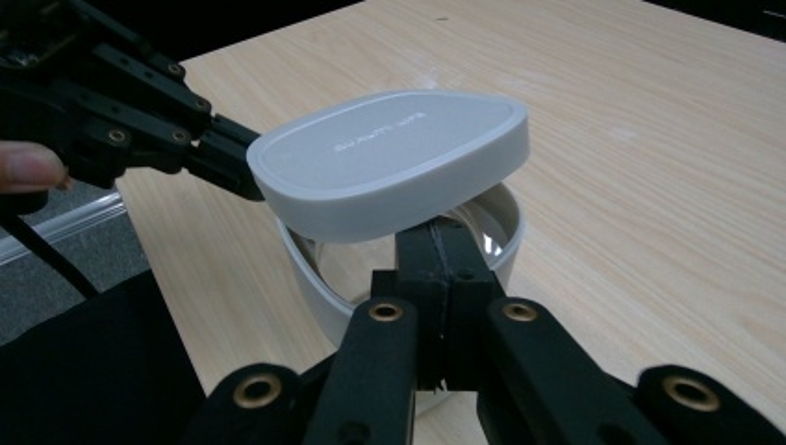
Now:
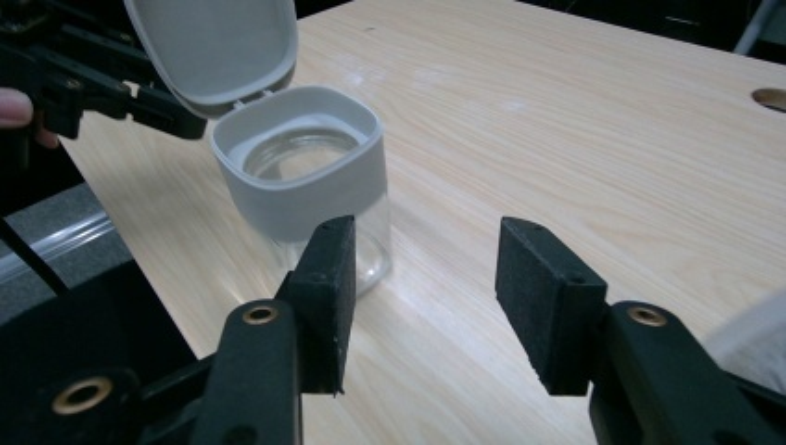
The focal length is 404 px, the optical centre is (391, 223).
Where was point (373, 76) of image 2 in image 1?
[449, 81]
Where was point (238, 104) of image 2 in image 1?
moved
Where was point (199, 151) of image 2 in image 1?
hidden
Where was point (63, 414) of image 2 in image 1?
on the gripper
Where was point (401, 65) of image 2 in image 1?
[481, 69]
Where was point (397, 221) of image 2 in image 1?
hidden
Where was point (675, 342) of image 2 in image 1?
on the gripper
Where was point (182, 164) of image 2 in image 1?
hidden
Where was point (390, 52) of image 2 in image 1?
[467, 51]
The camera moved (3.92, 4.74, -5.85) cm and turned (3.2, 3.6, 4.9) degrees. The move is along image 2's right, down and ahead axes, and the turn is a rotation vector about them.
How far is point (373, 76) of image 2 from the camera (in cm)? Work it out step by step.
Same point in image 1: (449, 81)
Lens distortion: small
With the camera's turn undone = (449, 81) rotated by (-3.2, -3.6, -4.9) degrees = (411, 103)
Shift in x = 411 - 373 = 38 px
Pixels from centre = 411 - 391 = 20 px
Depth = (focal length × move right - pixels from centre × move ahead) / shift = (404 × 3.92 - 20 × (-5.85)) / 38 = (1583.68 - (-117)) / 38 = 1700.68 / 38 = 44.8 cm
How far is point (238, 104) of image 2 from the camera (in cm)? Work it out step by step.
Same point in image 1: it moved, so can't triangulate
Depth by eye ≈ 20.8 cm
